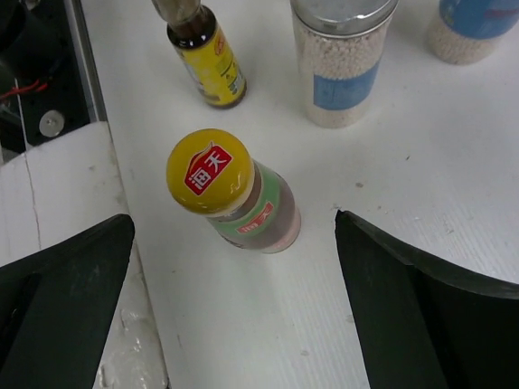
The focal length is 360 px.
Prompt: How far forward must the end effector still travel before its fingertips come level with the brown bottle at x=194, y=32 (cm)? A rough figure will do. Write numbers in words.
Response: Fourteen centimetres

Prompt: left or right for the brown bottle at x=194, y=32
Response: Left

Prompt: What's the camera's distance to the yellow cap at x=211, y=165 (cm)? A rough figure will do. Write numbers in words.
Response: Thirteen centimetres

